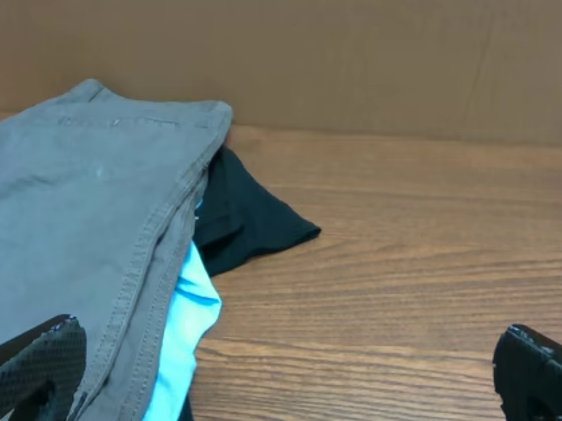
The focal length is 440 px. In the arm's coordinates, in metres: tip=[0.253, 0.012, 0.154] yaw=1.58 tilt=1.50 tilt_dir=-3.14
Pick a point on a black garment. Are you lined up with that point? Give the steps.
Black garment: at (248, 226)
Going straight down, the gripper lands: below the image
Offset right in the image ≈ -0.031 m
Offset up in the image ≈ 0.261 m
Image right, in the arm's axes = (cos(yaw), sin(yaw)) = (cos(1.58), sin(1.58)) = (-0.009, 1.000)
Image up, in the arm's axes = (-sin(yaw), cos(yaw)) = (-1.000, -0.009)
Move = offset right · image right + offset up · image up = -0.031 · (-0.009, 1.000) + 0.261 · (-1.000, -0.009) = (-0.261, -0.033) m
Target = tip + move = (0.253, 0.012) + (-0.261, -0.033) = (-0.008, -0.021) m
Length of the move = √((-0.261)² + (-0.033)²) = 0.263 m
Lined up (within 0.02 m)? 0.263 ≥ 0.02, so no
